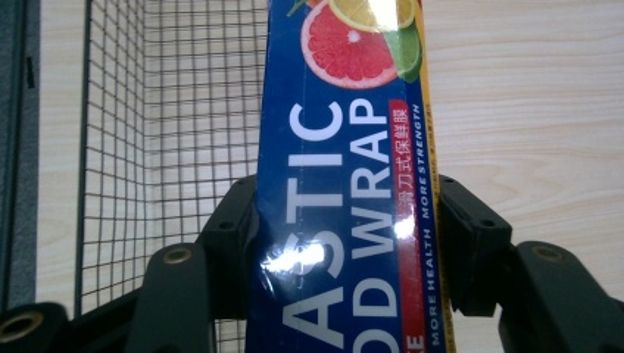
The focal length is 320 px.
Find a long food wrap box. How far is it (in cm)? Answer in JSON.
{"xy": [348, 293], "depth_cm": 7.6}
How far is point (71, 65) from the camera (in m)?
0.251
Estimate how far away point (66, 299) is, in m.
0.225
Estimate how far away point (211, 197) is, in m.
0.241
